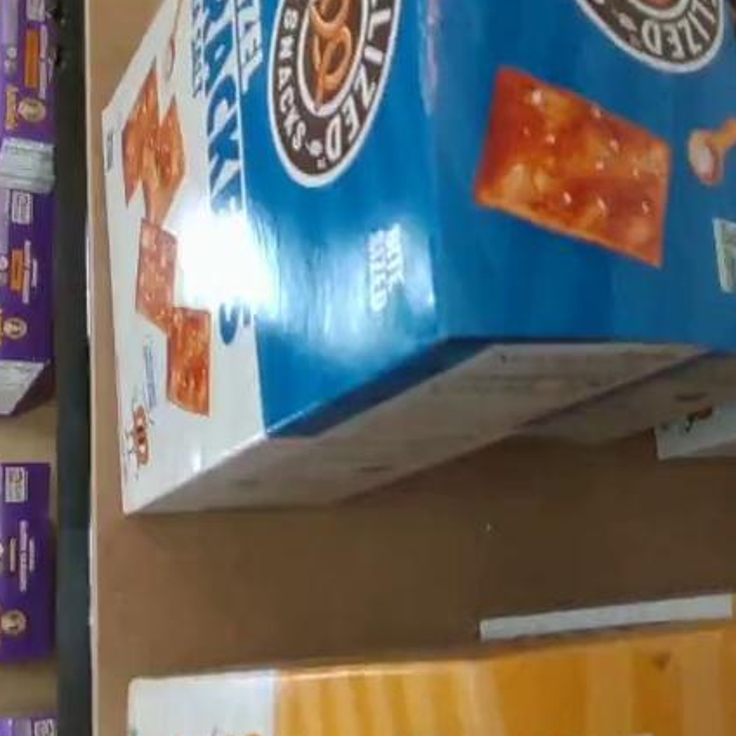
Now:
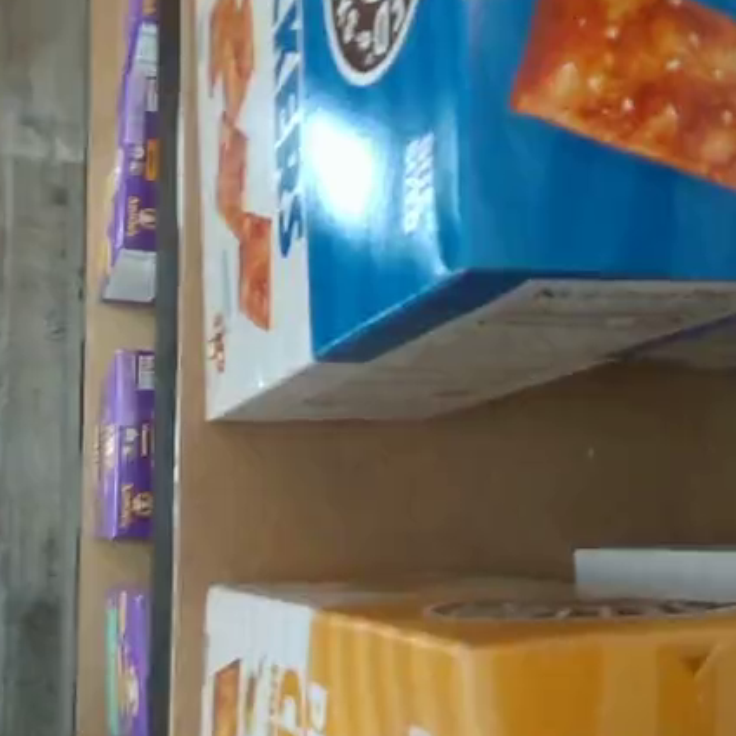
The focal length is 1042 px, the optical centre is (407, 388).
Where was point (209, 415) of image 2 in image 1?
[127, 508]
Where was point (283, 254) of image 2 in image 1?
[226, 342]
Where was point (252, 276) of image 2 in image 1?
[185, 367]
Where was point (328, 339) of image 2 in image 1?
[284, 415]
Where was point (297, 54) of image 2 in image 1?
[238, 161]
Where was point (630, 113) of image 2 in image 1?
[570, 205]
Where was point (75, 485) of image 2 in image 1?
out of view
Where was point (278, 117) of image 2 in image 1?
[215, 217]
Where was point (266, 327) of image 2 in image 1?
[204, 412]
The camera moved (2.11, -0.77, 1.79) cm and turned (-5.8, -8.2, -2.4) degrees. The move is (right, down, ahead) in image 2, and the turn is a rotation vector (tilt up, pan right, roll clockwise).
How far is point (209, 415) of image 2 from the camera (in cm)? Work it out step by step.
Same point in image 1: (127, 508)
Lens distortion: small
Corrected for the turn = (127, 508) rotated by (5.8, 8.2, 2.4) degrees = (281, 392)
Shift in x = 281 − 209 = 72 px
Pixels from centre = 281 − 407 = -126 px
Depth = (focal length × move right − pixels from centre × move ahead) ÷ shift = (1042 × 2.11 − (-126) × 1.79) ÷ 72 = (2198.62 − (-225.54)) ÷ 72 = 2424.16 ÷ 72 = 33.7 cm
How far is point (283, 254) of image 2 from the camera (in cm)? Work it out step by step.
Same point in image 1: (226, 342)
Lens distortion: small
Corrected for the turn = (226, 342) rotated by (5.8, 8.2, 2.4) degrees = (380, 232)
Shift in x = 380 − 283 = 97 px
Pixels from centre = 380 − 407 = -27 px
Depth = (focal length × move right − pixels from centre × move ahead) ÷ shift = (1042 × 2.11 − (-27) × 1.79) ÷ 97 = (2198.62 − (-48.33)) ÷ 97 = 2246.95 ÷ 97 = 23.2 cm
